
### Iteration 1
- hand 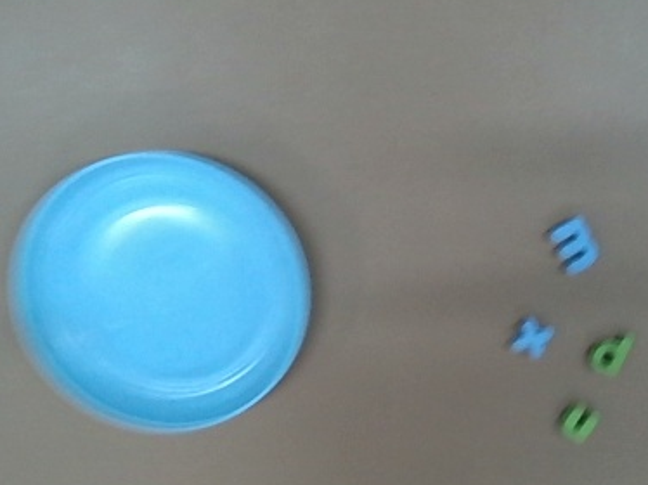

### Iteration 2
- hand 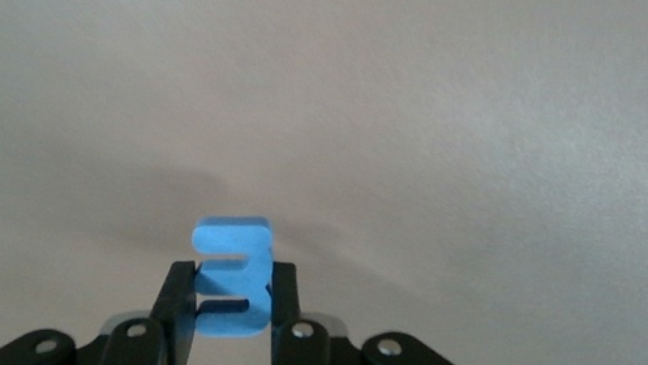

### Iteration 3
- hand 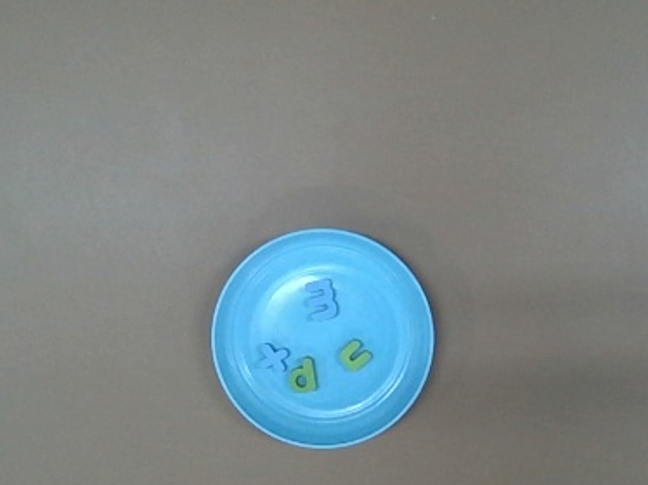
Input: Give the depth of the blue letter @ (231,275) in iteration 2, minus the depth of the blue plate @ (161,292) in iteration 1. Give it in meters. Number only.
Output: -0.332
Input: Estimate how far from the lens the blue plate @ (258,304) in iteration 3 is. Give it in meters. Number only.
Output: 0.621
